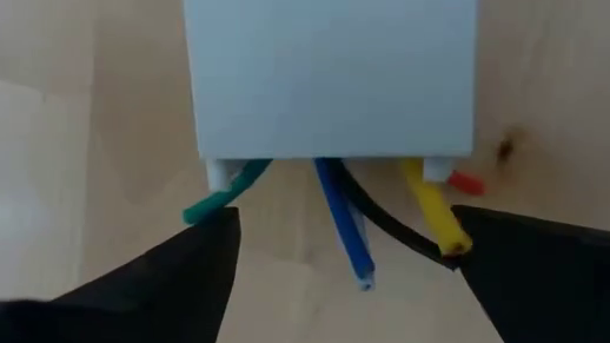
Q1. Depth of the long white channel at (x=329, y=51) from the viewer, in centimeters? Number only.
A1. 6.8

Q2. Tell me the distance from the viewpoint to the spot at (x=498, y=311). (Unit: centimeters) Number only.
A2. 8.2

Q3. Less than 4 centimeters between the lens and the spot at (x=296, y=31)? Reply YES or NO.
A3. NO

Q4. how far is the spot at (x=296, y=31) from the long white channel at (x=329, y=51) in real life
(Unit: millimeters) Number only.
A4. 7

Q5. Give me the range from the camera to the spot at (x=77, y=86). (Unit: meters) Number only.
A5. 0.132

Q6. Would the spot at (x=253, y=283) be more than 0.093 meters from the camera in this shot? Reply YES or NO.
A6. YES

